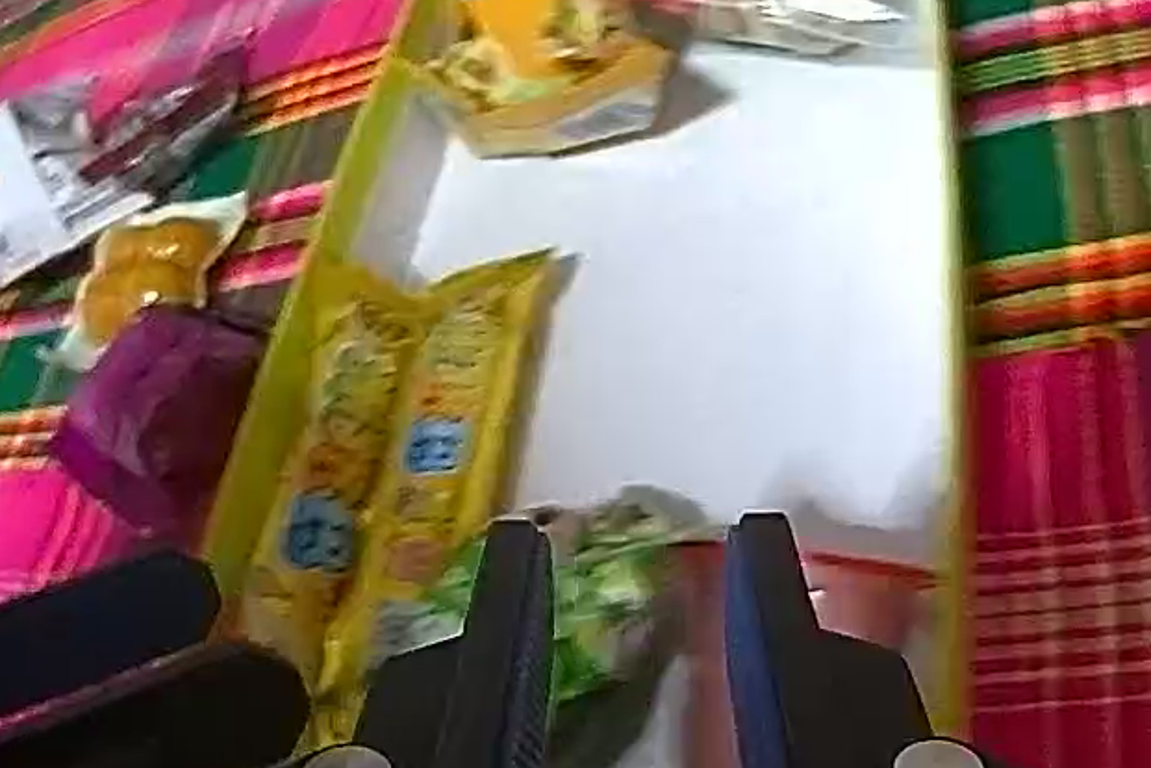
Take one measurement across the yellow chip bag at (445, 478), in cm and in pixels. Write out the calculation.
Actual size ≈ 2.4 cm
Edge pixels: (384, 461), (497, 493)
Size in the image = √((497 − 384)² + (493 − 461)²) = 117 px
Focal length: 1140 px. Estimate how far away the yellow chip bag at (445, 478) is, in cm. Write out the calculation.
Distance = focal length × actual size ÷ size in the image = 1140 × 2.4 ÷ 117 = 23.4 cm
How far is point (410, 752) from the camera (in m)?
0.085
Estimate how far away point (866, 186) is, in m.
0.254
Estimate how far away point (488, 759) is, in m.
0.082
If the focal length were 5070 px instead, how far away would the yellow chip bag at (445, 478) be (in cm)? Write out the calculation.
Distance = focal length × actual size ÷ size in the image = 5070 × 2.4 ÷ 117 = 104.0 cm
